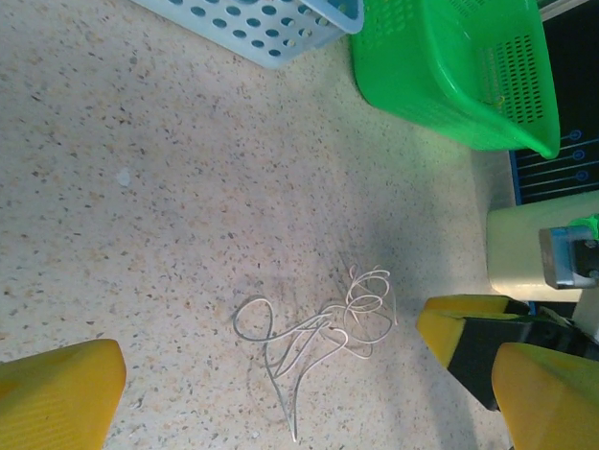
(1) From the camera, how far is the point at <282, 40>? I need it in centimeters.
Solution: 24.5
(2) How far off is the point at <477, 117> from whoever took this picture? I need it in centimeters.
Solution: 32.8
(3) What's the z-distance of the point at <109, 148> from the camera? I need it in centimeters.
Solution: 20.0
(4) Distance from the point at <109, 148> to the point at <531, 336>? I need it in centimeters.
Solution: 26.3
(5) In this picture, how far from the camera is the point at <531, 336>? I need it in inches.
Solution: 8.6
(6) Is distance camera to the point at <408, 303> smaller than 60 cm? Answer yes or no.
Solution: yes
